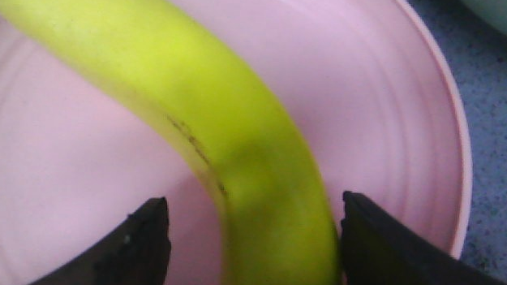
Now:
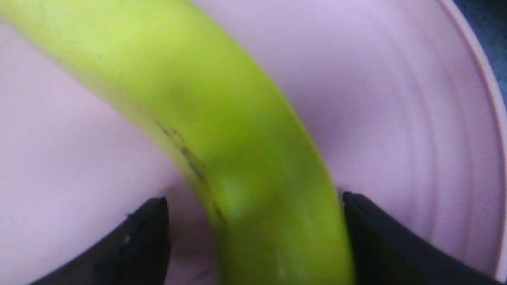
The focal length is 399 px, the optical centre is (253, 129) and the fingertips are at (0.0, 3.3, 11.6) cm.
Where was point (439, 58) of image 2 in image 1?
[410, 68]
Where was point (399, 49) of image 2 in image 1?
[376, 58]
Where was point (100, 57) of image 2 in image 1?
[118, 65]
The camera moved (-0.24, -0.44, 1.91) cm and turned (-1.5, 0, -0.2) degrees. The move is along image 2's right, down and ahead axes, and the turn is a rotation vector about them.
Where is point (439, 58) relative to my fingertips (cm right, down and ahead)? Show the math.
Match in image 1: (410, 68)
Lens distortion: small
Without the rotation = (410, 68) rotated by (1.5, 0, 0.2) degrees = (411, 58)
Disparity in x = 411 − 439 = -28 px
Pixels from centre = 411 − 253 = 158 px
Depth = (focal length × move right − pixels from centre × move ahead) ÷ disparity = (399 × (-0.24) − 158 × 1.91) ÷ (-28) = (-95.76 − 301.78) ÷ (-28) = -397.54 ÷ (-28) = 14.2 cm
Right of the camera = (x − centre x) × depth ÷ focal length = (439 − 253) × 14.2 ÷ 399 = 6.6 cm
Down from the camera = (y − centre y) × depth ÷ focal length = (58 − 129) × 14.2 ÷ 399 = -2.5 cm
Offset = (right, down, depth) − fingertips = (6.6, -2.5, 14.2) − (0.0, 3.3, 11.6) = (6.6, -5.8, 2.6) cm
Between the fingers? no
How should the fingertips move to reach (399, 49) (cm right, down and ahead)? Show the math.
Match in image 1: (376, 58)
Lens distortion: small
Without the rotation = (376, 58) rotated by (1.5, 0, 0.2) degrees = (377, 48)
Disparity in x = 377 − 399 = -22 px
Pixels from centre = 377 − 253 = 124 px
Depth = (focal length × move right − pixels from centre × move ahead) ÷ disparity = (399 × (-0.24) − 124 × 1.91) ÷ (-22) = (-95.76 − 236.84) ÷ (-22) = -332.6 ÷ (-22) = 15.1 cm
Right of the camera = (x − centre x) × depth ÷ focal length = (399 − 253) × 15.1 ÷ 399 = 5.5 cm
Down from the camera = (y − centre y) × depth ÷ focal length = (49 − 129) × 15.1 ÷ 399 = -3.0 cm
Offset = (right, down, depth) − fingertips = (5.5, -3.0, 15.1) − (0.0, 3.3, 11.6) = (5.5, -6.3, 3.5) cm
Between the fingers? no
